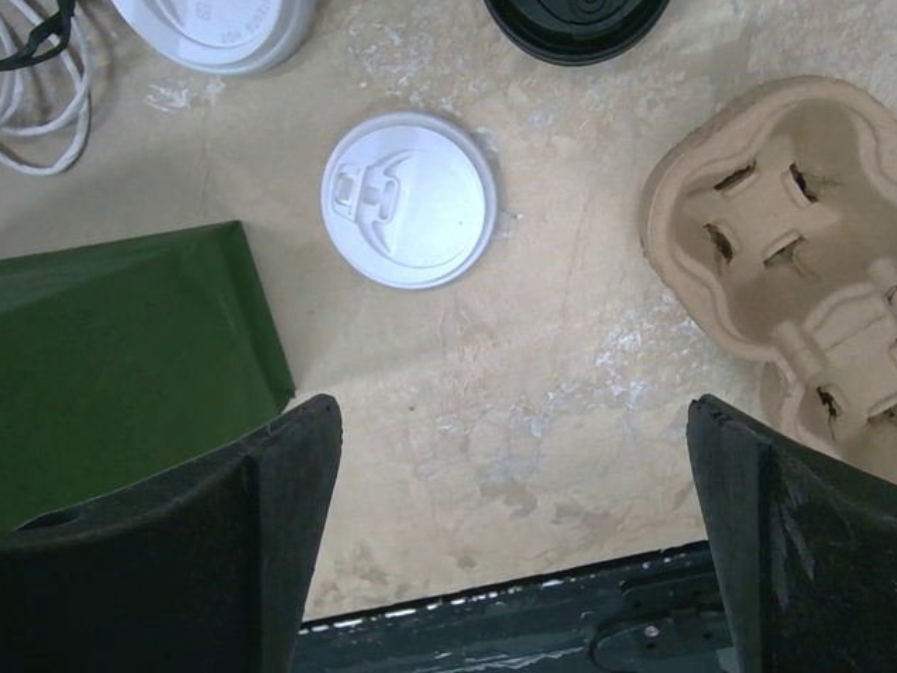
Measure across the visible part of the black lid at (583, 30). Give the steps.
Physical size ≈ 6.3 cm
Edges: (502, 30), (649, 30)
Apparent size = 649 − 502 = 147 px
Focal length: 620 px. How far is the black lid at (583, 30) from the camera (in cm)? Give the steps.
Distance = focal length × physical size / apparent size = 620 × 6.3 / 147 = 26.6 cm
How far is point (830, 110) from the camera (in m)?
0.239
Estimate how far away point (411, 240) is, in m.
0.314
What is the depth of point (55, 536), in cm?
6.4
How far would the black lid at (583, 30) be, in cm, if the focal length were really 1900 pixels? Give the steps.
Distance = focal length × physical size / apparent size = 1900 × 6.3 / 147 = 81.4 cm
